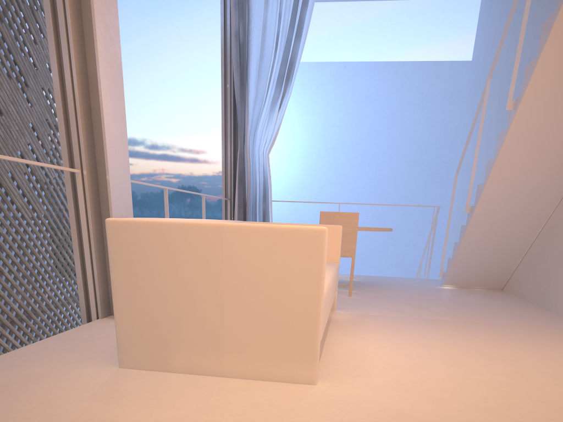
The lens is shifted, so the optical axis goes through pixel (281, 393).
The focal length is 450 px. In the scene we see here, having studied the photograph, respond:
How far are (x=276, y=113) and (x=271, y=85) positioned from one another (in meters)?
0.17

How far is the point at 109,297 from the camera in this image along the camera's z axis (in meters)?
1.68

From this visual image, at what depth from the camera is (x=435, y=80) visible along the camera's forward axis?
25.9 ft

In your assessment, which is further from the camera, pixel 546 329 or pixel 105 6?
pixel 546 329

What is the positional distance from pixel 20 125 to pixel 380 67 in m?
6.89

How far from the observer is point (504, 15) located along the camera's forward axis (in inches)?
132

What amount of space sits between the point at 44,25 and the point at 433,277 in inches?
288

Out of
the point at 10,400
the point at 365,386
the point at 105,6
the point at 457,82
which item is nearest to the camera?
the point at 10,400

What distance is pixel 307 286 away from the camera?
983 millimetres

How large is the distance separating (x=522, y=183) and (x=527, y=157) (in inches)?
5.8

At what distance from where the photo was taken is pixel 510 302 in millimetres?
2381

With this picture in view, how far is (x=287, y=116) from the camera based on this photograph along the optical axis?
8435 mm

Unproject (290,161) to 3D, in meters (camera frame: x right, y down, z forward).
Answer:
(0.17, -4.45, 8.68)

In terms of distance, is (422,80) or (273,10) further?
(422,80)

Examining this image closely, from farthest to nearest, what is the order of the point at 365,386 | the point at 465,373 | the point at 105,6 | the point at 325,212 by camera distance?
the point at 325,212
the point at 105,6
the point at 465,373
the point at 365,386

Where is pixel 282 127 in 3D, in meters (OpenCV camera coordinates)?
(0.02, -4.99, 8.51)

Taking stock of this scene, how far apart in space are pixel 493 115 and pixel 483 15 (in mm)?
1458

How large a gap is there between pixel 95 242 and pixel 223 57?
2.12 metres

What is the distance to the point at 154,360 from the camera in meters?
1.10

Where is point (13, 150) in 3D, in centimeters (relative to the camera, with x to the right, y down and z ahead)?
(-202, -182, 341)

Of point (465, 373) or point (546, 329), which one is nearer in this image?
point (465, 373)

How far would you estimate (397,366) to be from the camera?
1228 millimetres

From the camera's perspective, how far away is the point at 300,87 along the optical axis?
27.0 ft
